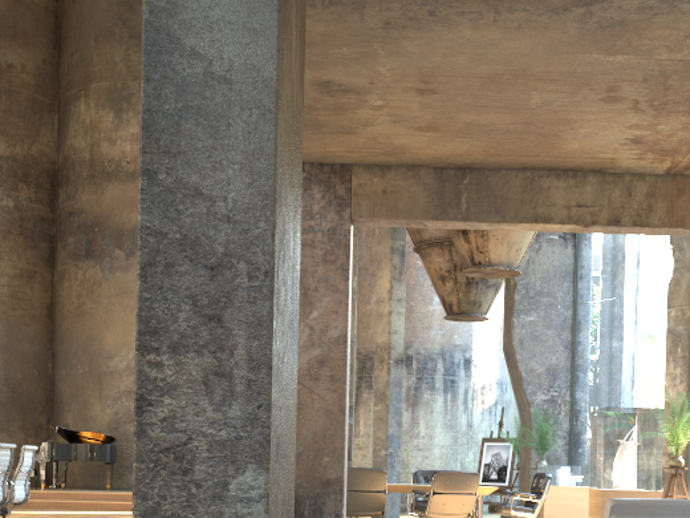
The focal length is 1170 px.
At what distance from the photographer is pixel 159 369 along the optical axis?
3856 mm

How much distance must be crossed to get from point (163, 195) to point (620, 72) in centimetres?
585

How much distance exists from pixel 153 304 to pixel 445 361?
21384 millimetres

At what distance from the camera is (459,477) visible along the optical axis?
1340cm

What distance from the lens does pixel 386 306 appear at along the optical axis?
58.4 feet

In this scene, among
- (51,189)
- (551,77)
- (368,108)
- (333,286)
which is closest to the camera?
(551,77)

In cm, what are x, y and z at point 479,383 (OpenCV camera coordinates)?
(292, 265, 2527)

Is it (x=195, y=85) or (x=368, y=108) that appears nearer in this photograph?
(x=195, y=85)

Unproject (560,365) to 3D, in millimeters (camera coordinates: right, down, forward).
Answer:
(3319, 1612, 17889)

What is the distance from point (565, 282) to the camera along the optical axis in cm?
1812

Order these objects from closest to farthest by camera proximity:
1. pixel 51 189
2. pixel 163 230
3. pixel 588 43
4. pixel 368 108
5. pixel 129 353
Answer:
1. pixel 163 230
2. pixel 588 43
3. pixel 368 108
4. pixel 129 353
5. pixel 51 189

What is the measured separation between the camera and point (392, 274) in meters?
17.8

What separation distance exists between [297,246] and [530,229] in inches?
289

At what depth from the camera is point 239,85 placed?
13.2ft

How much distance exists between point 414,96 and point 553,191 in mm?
2559

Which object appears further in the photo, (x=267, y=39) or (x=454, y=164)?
(x=454, y=164)

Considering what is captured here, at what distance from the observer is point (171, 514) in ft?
12.4

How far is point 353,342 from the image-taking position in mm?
18579

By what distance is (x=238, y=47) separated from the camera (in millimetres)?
4036

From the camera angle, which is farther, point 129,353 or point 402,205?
point 129,353

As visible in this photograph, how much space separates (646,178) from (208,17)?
8440 millimetres

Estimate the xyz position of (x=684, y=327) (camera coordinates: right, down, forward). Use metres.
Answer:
(4.60, 0.90, 15.76)

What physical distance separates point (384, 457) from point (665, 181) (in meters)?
7.18
